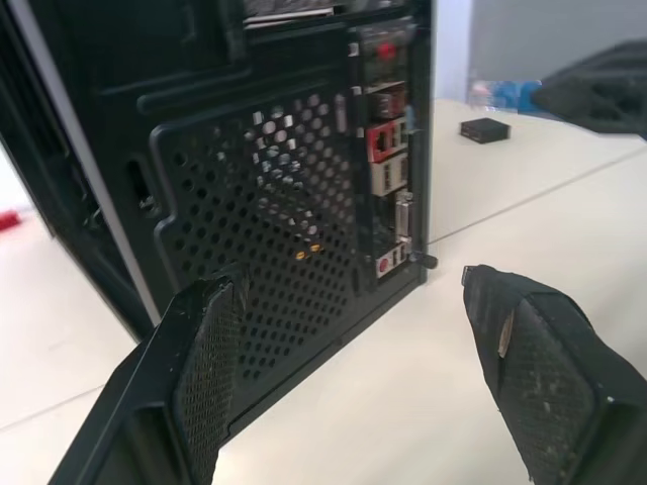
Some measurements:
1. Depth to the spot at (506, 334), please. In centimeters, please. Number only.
7.9
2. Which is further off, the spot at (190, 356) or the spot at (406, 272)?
spot at (406, 272)
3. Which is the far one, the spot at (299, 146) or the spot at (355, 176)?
spot at (355, 176)
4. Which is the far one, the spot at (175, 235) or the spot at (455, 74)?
spot at (455, 74)
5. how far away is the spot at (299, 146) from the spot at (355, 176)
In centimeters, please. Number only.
4.5
